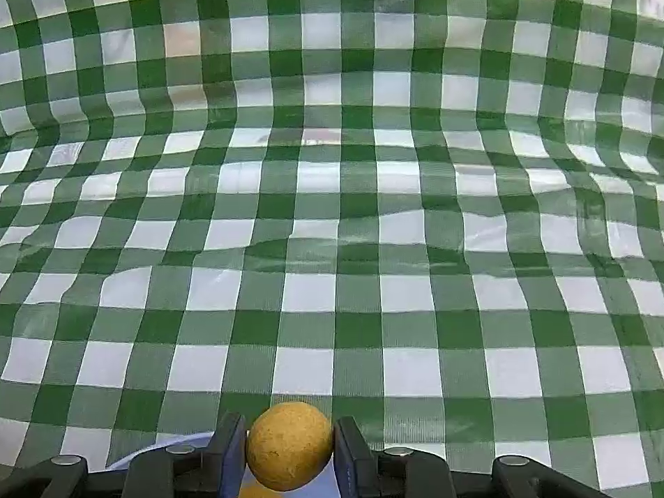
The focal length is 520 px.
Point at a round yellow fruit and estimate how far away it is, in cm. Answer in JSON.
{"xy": [289, 446], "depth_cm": 13.2}
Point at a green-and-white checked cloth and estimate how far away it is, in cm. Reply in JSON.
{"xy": [463, 144], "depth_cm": 40.9}
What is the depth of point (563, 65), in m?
0.382
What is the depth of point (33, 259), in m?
0.364
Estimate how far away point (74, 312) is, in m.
0.329
